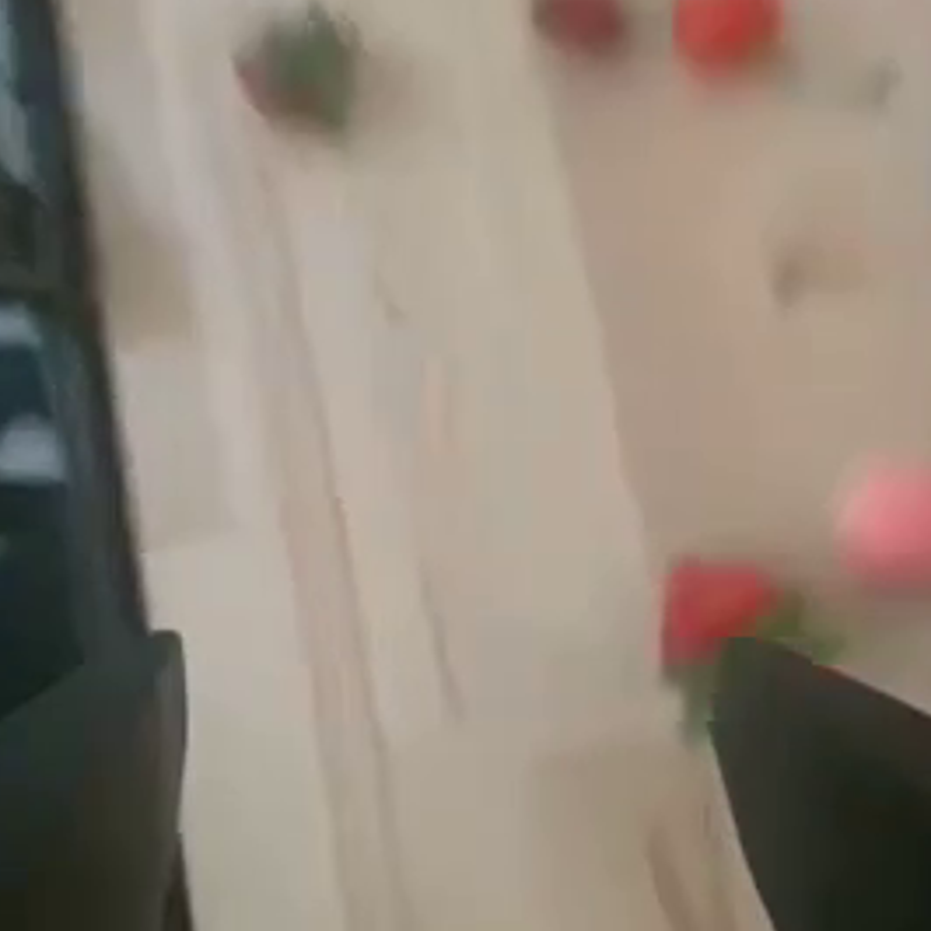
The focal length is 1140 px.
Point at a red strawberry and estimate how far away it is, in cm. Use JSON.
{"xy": [579, 1], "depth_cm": 29.1}
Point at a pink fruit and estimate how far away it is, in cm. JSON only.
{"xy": [918, 547], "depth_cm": 22.8}
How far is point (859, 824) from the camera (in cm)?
8.2
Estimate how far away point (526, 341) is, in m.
0.32
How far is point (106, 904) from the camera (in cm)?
7.8
